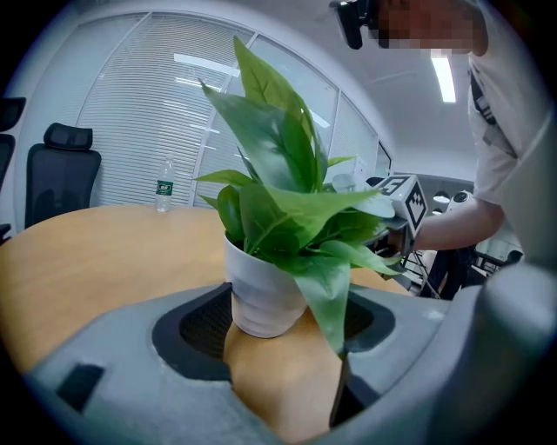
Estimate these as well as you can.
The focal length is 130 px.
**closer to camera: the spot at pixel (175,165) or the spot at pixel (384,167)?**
The spot at pixel (175,165).

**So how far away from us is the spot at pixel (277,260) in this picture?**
9.4 centimeters.

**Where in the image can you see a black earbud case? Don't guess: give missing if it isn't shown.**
missing

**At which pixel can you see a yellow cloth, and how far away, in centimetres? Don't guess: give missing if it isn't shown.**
missing

